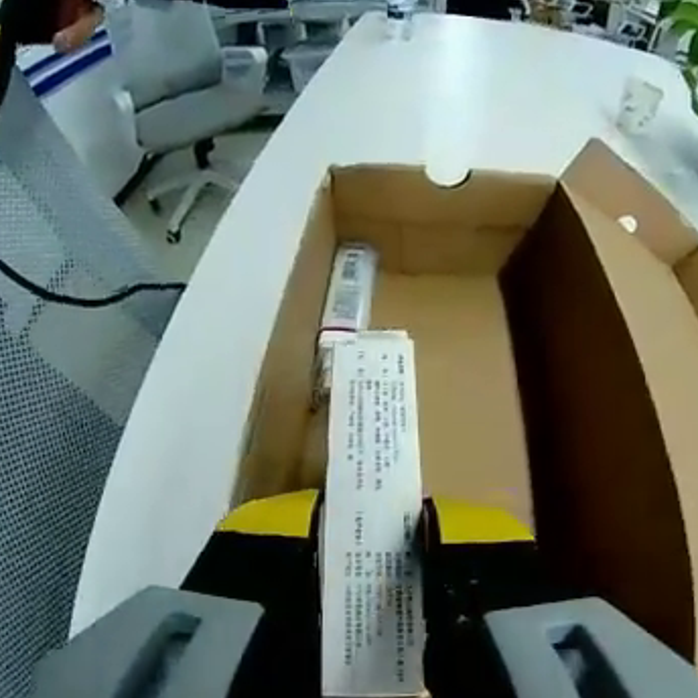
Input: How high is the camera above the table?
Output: 22.3cm.
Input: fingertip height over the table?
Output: 9.3cm.
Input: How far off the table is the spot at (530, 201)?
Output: 7.4cm.
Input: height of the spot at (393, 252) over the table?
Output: 2.1cm.
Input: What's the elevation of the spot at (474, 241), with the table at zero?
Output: 3.5cm.
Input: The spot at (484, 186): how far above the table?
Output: 8.2cm.
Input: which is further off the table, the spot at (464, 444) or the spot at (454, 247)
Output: The spot at (454, 247).
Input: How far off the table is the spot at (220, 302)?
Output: 0.0cm.
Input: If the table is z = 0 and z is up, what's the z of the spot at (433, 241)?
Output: 3.3cm.
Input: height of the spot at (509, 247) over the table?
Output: 3.2cm.
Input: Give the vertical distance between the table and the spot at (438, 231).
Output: 4.2cm.
